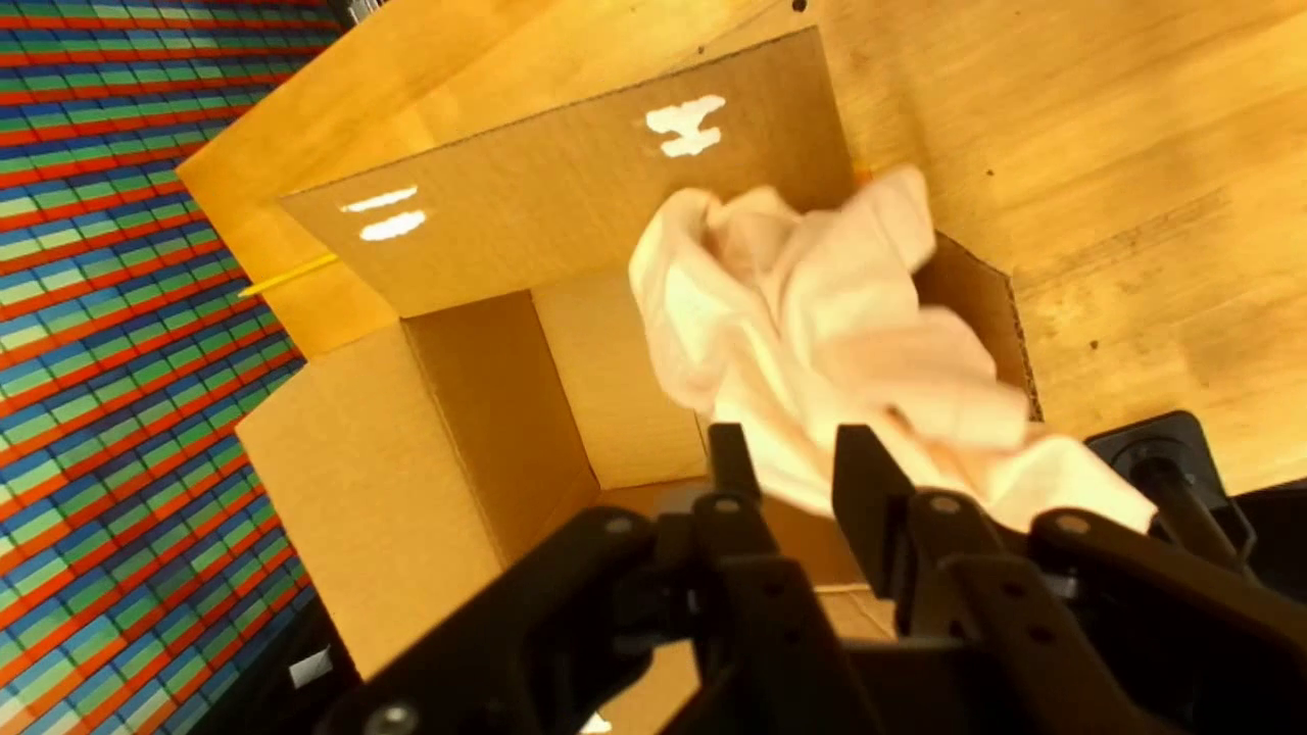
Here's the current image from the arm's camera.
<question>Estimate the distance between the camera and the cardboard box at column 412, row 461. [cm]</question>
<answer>46.8cm or so.</answer>
